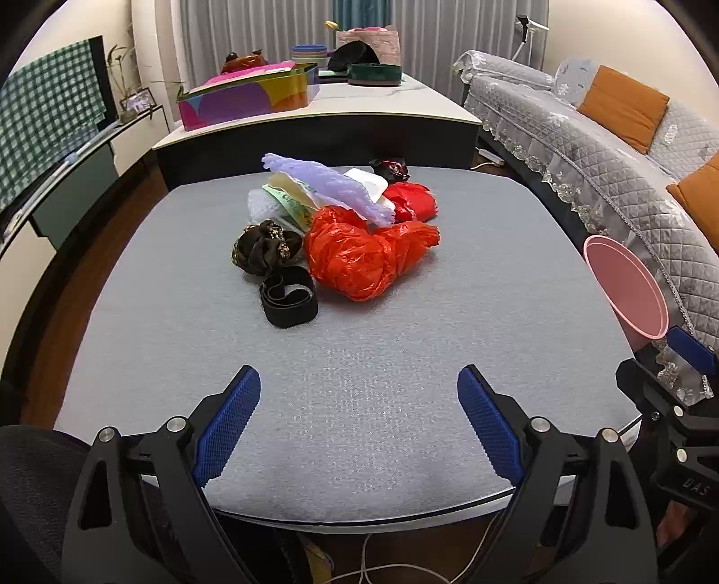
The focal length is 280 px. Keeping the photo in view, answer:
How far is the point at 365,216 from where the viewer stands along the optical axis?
0.809 ft

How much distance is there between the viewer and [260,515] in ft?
0.46

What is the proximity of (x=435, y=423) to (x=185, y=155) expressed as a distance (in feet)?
1.77

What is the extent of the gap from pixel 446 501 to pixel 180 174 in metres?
0.60

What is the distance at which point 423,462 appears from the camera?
0.551 feet

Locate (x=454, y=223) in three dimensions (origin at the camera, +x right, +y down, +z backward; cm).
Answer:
(12.0, -8.9, -33.4)

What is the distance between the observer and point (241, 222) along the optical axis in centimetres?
33.7

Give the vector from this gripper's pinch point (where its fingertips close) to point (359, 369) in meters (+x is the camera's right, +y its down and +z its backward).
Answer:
(0.000, 0.026, -0.085)

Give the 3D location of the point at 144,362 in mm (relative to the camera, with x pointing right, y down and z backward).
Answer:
(-217, 69, -208)

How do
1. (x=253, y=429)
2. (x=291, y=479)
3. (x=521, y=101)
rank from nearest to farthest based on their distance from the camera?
(x=291, y=479) < (x=253, y=429) < (x=521, y=101)

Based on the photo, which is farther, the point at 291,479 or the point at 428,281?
the point at 428,281

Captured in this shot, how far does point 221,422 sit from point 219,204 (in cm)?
38.4

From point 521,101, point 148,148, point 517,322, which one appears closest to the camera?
point 517,322

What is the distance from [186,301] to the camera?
0.840 feet

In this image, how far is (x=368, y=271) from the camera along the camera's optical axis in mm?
227

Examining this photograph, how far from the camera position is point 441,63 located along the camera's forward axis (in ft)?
5.00

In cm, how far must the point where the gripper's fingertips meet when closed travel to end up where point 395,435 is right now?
9.0

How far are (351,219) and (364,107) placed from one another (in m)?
0.28

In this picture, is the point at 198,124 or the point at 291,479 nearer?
the point at 291,479

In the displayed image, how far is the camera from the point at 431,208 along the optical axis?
1.092 feet

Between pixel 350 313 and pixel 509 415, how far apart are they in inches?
7.33

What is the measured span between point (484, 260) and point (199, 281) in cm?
32.4

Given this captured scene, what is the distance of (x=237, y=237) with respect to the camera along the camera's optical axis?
0.32m

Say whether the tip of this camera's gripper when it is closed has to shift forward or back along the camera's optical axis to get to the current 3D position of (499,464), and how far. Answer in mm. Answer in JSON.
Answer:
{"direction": "back", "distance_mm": 65}

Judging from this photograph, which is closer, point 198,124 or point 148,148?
point 198,124

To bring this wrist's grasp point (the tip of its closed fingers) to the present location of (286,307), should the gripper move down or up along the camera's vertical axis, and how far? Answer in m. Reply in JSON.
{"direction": "up", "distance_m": 0.023}

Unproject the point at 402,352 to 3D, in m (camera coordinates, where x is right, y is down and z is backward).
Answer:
(0.035, 0.049, -0.225)
